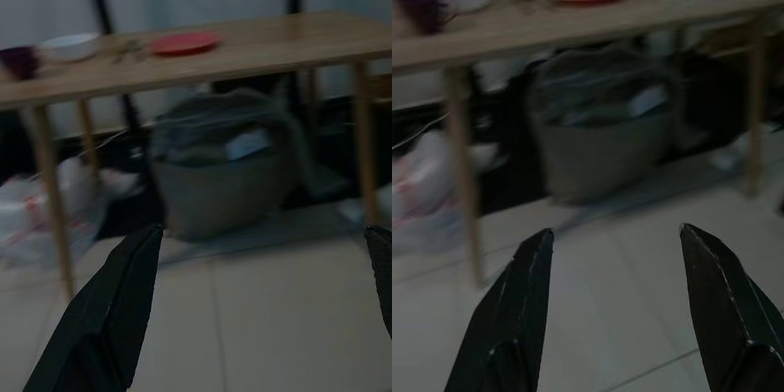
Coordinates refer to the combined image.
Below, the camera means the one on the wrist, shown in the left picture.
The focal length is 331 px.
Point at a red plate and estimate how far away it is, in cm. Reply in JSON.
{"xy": [184, 42], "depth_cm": 86.5}
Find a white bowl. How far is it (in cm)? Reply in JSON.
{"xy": [70, 44], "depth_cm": 84.2}
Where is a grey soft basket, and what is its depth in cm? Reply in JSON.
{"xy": [226, 176], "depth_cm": 97.7}
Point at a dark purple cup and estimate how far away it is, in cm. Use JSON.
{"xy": [16, 59], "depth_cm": 74.8}
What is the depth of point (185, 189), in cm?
103.5
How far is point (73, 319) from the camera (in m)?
0.07
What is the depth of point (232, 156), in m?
0.95
